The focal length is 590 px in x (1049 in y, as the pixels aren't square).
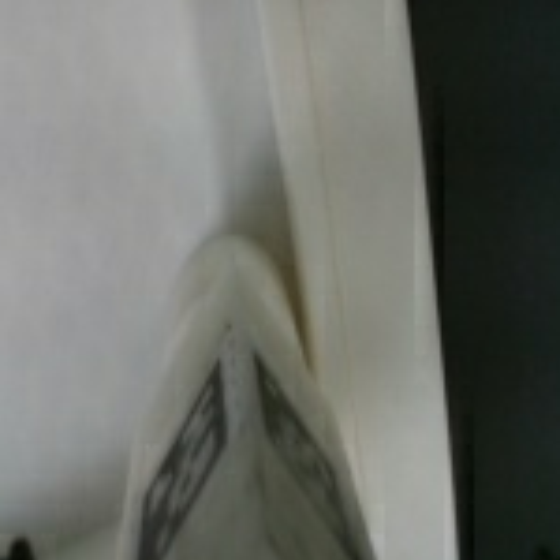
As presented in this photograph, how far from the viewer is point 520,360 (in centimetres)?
16.6

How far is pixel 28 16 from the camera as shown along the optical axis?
5.24 inches

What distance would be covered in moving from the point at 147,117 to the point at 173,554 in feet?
0.259

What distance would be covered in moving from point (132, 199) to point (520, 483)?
11.7 centimetres

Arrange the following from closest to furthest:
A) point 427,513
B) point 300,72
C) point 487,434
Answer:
point 300,72 → point 427,513 → point 487,434

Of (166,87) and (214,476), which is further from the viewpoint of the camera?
(166,87)

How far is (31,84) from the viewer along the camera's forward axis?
0.135m

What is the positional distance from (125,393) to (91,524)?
0.076 feet

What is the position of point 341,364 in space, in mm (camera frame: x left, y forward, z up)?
(-13, 130, -10)

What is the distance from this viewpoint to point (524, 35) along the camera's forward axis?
15.2cm

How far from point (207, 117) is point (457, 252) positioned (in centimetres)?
6.8

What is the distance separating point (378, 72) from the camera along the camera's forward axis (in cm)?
12.0

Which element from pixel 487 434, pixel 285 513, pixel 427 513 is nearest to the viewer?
pixel 285 513

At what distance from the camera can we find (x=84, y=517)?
0.154m

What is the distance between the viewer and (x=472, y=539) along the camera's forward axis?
0.567ft

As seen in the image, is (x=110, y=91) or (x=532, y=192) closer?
(x=110, y=91)

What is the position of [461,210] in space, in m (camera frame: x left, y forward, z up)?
(-0.047, 0.157, 0.010)

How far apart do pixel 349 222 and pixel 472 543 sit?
0.262 feet

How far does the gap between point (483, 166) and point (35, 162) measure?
0.112 meters

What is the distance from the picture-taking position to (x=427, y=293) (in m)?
0.130

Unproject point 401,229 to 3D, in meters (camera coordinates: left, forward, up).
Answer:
(-0.026, 0.126, 0.006)

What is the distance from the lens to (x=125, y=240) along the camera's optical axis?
144 mm

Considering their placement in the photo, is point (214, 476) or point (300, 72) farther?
point (300, 72)
